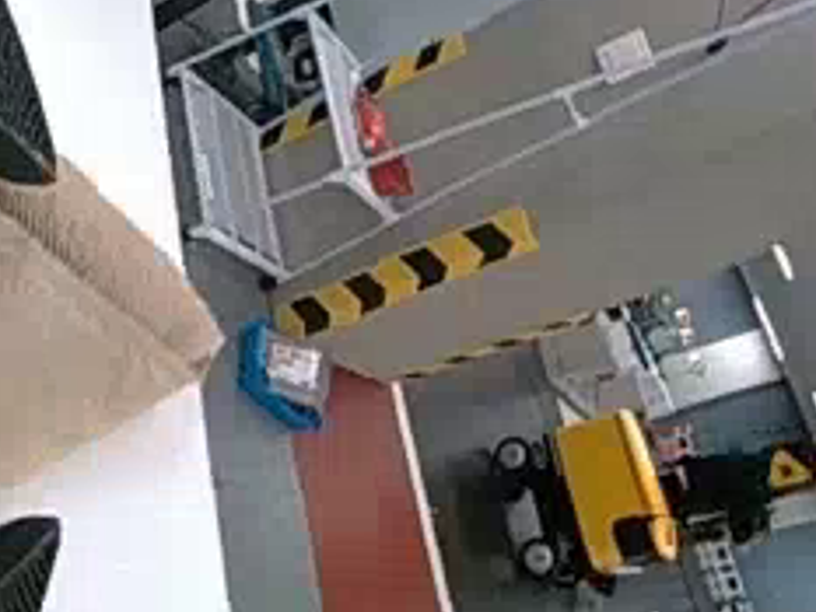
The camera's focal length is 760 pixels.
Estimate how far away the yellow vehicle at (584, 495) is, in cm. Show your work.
True size ≈ 72.0 cm
Endpoints: (567, 427), (604, 573)
Apparent size = √((604 − 567)² + (573 − 427)²) = 151 px
Distance from the camera = focal length × true size / apparent size = 760 × 72.0 / 151 = 362.4 cm
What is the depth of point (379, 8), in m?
2.391
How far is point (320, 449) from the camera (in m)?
2.327
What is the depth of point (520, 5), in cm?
217.2
